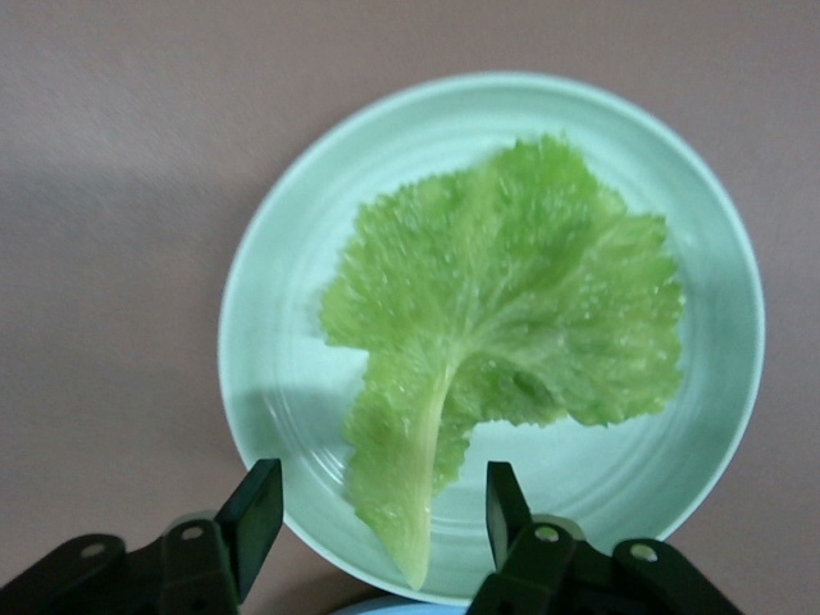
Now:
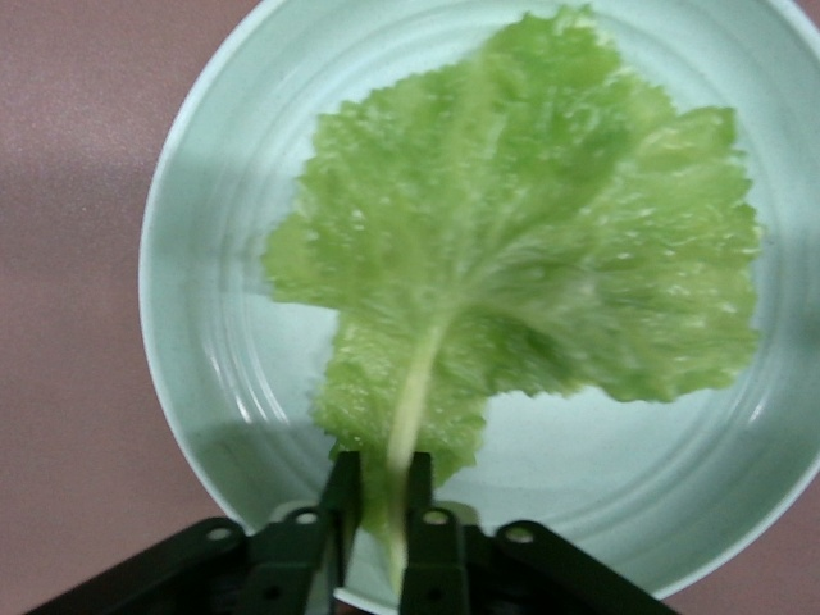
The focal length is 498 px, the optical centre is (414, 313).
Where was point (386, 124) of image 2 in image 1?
[411, 212]
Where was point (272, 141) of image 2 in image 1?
[320, 223]
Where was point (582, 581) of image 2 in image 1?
on the gripper
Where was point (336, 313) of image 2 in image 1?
[367, 354]
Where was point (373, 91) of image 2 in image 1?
[401, 187]
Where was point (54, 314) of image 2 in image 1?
[132, 347]
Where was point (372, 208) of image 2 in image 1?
[401, 275]
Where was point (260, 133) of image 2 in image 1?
[312, 218]
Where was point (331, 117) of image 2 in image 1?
[368, 205]
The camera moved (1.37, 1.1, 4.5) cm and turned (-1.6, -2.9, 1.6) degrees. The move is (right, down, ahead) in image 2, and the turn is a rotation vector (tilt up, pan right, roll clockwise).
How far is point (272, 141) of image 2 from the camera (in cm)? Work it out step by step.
Match in image 1: (320, 223)
Lens distortion: small
With the camera's turn undone = (320, 223) rotated by (1.6, 2.9, -1.6) degrees = (343, 212)
Disparity in x = 343 - 272 = 71 px
Pixels from centre = 343 - 414 = -71 px
Depth = (focal length × move right - pixels from centre × move ahead) / disparity = (498 × 1.37 - (-71) × 4.5) / 71 = (682.26 - (-319.5)) / 71 = 1001.76 / 71 = 14.1 cm
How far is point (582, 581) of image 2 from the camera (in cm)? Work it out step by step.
Match in image 1: it moves with the camera, so can't triangulate
Depth ≈ 9.7 cm
